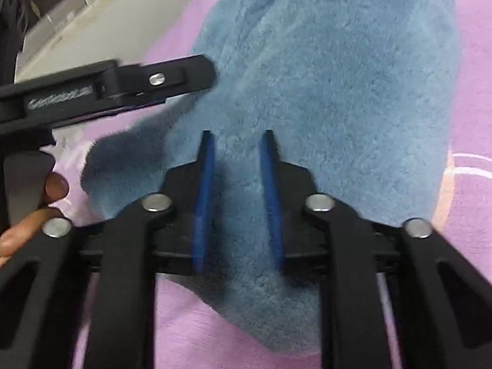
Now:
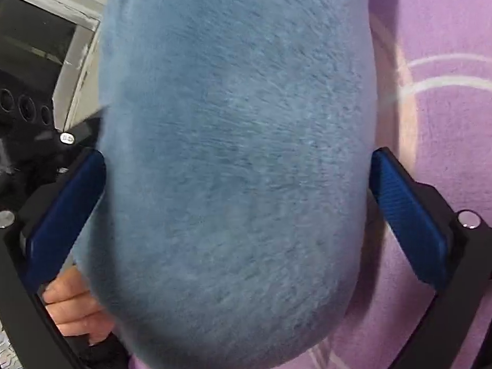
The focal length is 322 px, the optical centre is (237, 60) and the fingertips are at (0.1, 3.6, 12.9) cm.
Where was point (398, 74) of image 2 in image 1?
[445, 158]
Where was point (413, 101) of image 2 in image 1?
[452, 178]
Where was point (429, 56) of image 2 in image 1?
[468, 153]
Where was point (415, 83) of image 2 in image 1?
[456, 167]
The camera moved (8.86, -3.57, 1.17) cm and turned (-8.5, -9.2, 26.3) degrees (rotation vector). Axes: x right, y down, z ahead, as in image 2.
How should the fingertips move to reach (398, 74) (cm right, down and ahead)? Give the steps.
Match in image 1: (445, 158)
Lens distortion: too large to triangulate
Depth by eye: about 12.6 cm
Right of the camera: about 6.9 cm
Down from the camera: about 0.6 cm
From the fingertips = (right, down, depth) - fingertips = (6.9, 0.6, 12.6) - (0.1, 3.6, 12.9) = (6.8, -3.0, -0.3) cm
Between the fingers? no
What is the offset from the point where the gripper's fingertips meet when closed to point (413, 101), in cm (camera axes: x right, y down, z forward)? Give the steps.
Match in image 1: (452, 178)
Lens distortion: too large to triangulate
Depth by eye: about 11.6 cm
Right of the camera: about 7.1 cm
Down from the camera: about 1.7 cm
From the fingertips = (right, down, depth) - fingertips = (7.1, 1.7, 11.6) - (0.1, 3.6, 12.9) = (7.0, -1.9, -1.3) cm
Between the fingers? no
